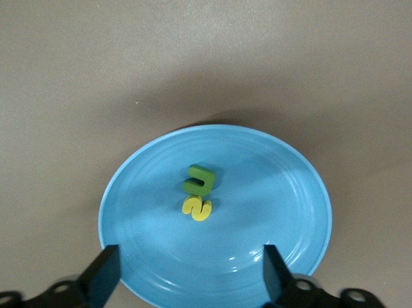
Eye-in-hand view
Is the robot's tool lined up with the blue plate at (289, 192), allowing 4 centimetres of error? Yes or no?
No.
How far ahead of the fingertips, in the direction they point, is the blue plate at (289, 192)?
Roughly 5.4 centimetres ahead of the tips.
